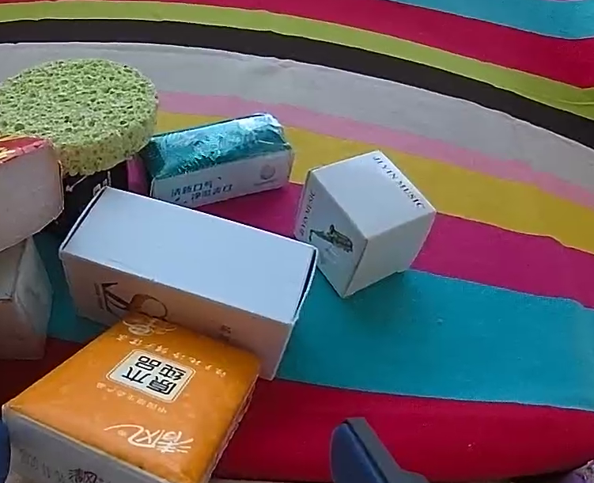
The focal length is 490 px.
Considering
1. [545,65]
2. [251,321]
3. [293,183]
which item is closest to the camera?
[251,321]

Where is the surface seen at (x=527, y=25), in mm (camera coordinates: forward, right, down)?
(442, 257, -225)

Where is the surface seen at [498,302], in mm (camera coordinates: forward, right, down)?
(228, 102, 27)

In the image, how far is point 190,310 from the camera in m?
0.153

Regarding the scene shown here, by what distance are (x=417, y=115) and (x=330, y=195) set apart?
0.518ft

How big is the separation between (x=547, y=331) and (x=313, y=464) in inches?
5.59

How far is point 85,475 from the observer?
0.100 m

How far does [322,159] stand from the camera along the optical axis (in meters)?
0.267

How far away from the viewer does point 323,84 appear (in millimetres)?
319

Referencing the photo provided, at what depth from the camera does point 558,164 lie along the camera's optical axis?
327 millimetres

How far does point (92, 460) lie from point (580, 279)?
0.269m

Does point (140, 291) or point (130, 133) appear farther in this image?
point (130, 133)

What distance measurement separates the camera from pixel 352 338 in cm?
19.9

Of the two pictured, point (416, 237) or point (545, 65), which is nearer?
point (416, 237)

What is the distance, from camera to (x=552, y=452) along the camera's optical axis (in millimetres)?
183

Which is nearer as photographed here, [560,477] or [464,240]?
[560,477]

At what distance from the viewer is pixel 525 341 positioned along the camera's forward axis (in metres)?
0.216

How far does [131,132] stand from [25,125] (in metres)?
0.043

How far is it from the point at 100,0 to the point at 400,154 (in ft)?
0.942

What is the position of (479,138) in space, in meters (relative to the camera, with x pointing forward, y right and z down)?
(0.318, 0.129, -0.071)

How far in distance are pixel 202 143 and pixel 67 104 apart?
6.3 cm

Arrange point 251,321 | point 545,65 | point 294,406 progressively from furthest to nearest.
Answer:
point 545,65 > point 294,406 > point 251,321

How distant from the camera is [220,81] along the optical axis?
300mm
